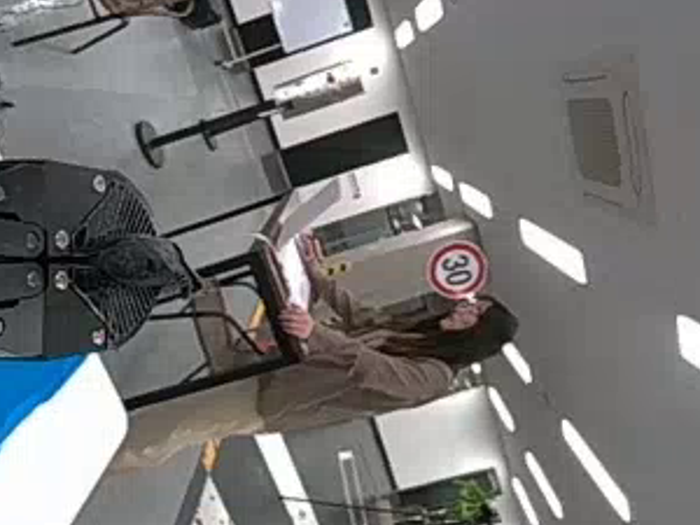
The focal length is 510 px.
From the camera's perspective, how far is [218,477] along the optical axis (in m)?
2.804

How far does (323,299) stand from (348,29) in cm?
502.2

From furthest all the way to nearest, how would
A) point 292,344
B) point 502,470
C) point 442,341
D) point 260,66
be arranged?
point 502,470, point 260,66, point 442,341, point 292,344

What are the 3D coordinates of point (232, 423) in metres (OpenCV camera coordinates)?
(-0.385, 0.523, 1.628)

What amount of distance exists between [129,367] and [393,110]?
486.7 centimetres

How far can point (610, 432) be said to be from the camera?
437.0 cm

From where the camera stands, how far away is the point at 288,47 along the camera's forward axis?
5923 millimetres

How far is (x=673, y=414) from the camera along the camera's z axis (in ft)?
11.150

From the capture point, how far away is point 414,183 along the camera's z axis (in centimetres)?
635.6

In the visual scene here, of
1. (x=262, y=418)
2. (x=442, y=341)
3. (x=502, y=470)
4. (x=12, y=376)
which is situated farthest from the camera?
(x=502, y=470)

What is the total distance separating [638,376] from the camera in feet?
11.478

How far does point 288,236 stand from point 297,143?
4737mm

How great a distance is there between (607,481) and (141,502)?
14.059 ft

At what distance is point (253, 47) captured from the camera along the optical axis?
5.884 metres

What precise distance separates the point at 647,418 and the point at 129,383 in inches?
138.65

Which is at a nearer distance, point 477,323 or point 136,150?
point 477,323

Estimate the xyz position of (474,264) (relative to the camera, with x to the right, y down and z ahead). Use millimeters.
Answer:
(760, 14, 3168)

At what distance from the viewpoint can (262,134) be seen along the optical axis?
20.022 ft

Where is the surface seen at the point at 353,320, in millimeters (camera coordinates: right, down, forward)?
(9, 218, 1910)

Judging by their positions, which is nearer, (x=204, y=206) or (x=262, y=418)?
(x=262, y=418)

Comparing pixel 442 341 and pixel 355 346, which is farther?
pixel 442 341

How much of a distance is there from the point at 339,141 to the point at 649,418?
4.234 m

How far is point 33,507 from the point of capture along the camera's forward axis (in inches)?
22.81
